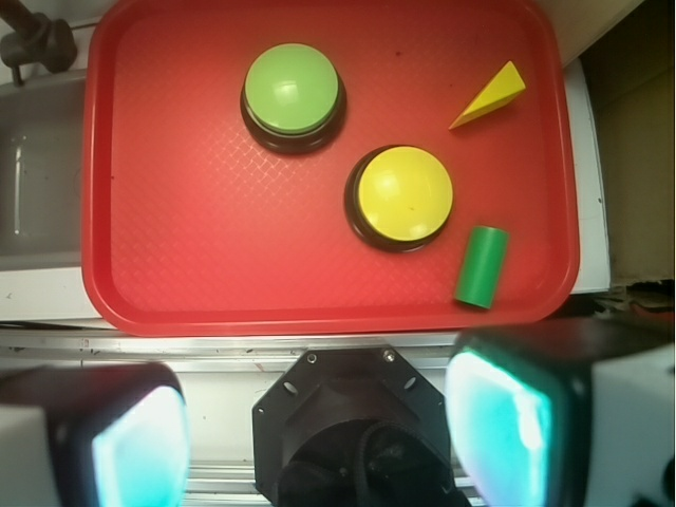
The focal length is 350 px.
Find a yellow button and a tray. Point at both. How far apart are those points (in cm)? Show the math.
Yellow button: at (404, 194), depth ≈ 25.8 cm
Tray: at (190, 264), depth ≈ 28.6 cm
Gap in the image plane ≈ 17.7 cm
Depth gap = 28.6 - 25.8 = 2.8 cm
Distance = √(gap in the image plane² + depth gap²) = √(17.7² + 2.8²) = 17.9 cm
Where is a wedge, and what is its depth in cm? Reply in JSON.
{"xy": [490, 95], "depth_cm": 27.1}
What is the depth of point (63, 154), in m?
0.302
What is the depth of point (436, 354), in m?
0.287
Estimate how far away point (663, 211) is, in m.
0.253
